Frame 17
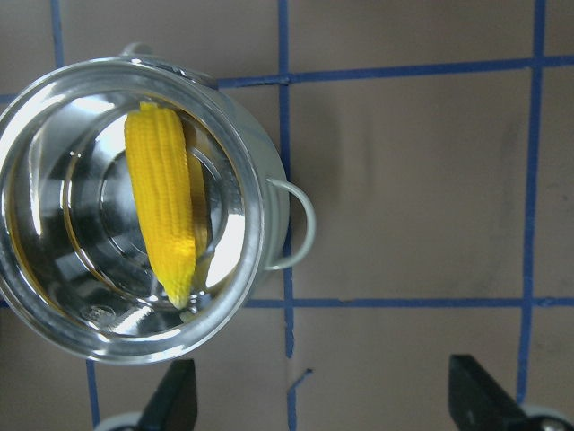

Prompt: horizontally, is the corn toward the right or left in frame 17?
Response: left

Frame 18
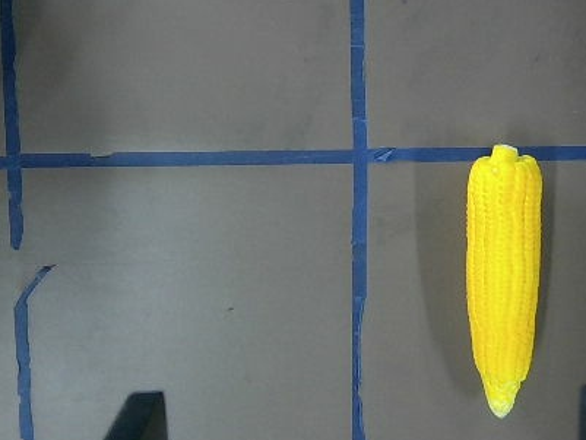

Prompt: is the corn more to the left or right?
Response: right

